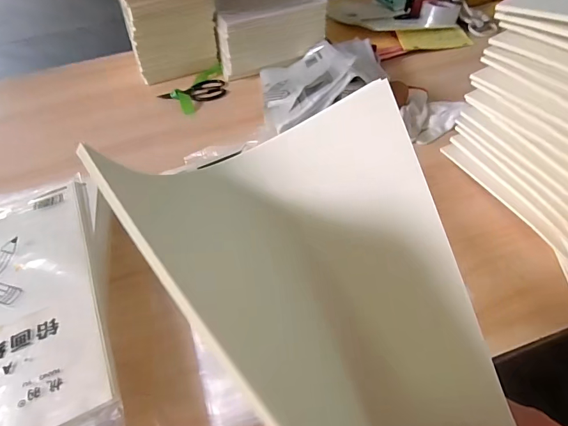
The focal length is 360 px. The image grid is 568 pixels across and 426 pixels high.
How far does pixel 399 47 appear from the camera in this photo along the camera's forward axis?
970 millimetres

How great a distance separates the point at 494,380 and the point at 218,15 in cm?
100.4

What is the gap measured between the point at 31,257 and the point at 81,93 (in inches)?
23.00

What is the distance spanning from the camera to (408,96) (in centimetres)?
80.4

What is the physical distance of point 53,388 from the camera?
0.413 metres

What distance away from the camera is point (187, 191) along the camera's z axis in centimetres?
27.2

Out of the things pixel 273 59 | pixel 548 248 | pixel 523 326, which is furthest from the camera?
pixel 273 59

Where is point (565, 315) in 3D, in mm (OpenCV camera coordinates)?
(383, 139, 479)

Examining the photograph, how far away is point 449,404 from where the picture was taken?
0.275 meters

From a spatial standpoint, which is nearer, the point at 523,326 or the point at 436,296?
the point at 436,296

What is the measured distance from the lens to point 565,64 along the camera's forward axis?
462mm

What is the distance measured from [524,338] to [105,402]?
521mm

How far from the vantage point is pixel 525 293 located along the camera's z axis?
50.2cm

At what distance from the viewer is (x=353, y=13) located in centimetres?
113.1

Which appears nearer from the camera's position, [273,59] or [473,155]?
[473,155]

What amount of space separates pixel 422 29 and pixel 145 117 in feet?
2.705

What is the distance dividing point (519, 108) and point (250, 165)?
0.478 meters

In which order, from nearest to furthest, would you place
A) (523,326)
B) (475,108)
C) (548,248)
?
1. (523,326)
2. (548,248)
3. (475,108)

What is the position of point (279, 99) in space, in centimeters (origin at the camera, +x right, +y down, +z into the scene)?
(-0.8, -25.8, 83.7)

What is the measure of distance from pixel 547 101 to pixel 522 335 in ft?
1.058

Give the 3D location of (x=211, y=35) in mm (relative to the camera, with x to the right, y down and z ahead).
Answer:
(-191, -474, 986)

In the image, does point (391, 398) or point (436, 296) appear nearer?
point (436, 296)

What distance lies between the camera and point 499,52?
54.5cm
